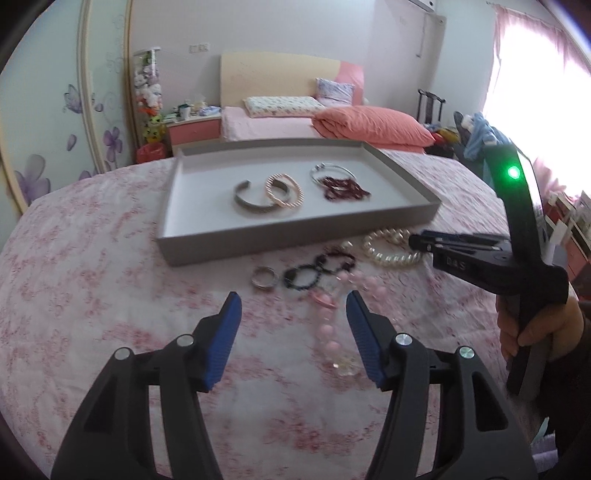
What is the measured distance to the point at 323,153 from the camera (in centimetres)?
37.4

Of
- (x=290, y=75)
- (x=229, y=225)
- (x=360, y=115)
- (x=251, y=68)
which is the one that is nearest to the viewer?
(x=229, y=225)

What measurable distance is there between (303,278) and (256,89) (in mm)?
2161

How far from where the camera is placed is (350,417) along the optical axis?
0.110 metres

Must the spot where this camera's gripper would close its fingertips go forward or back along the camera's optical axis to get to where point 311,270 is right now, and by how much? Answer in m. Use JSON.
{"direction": "forward", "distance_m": 0.067}

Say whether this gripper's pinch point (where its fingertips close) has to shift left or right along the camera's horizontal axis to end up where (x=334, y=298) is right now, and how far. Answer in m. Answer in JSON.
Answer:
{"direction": "right", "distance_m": 0.032}

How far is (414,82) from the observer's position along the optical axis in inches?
84.76

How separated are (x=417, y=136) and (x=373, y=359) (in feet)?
5.003

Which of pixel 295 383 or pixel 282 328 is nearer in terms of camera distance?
pixel 295 383

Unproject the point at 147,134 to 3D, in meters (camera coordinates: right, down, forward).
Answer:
(-1.314, -0.945, 1.552)

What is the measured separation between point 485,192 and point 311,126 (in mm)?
1361

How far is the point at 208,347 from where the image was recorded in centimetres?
7.0

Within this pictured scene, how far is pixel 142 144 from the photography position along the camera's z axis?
65.25 inches

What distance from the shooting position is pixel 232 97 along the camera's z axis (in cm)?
173.9

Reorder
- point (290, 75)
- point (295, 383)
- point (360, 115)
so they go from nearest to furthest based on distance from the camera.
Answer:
1. point (295, 383)
2. point (360, 115)
3. point (290, 75)

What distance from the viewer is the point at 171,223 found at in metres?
0.215

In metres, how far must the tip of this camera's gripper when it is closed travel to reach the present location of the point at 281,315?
0.040

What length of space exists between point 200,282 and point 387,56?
9.856 feet

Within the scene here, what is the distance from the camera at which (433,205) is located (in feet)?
0.800

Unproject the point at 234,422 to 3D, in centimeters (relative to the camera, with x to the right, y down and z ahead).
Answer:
(-3.7, 11.1, 10.2)

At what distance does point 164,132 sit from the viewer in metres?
1.576

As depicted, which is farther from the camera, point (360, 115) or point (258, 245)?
point (360, 115)

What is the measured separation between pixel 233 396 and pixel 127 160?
212.3cm

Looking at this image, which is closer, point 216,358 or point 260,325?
point 216,358

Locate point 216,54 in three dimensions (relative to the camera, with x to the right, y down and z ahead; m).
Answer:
(-0.709, -1.685, 1.441)

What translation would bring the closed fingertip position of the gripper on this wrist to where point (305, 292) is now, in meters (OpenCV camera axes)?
(0.009, 0.007, 0.049)

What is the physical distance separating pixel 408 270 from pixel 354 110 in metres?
1.300
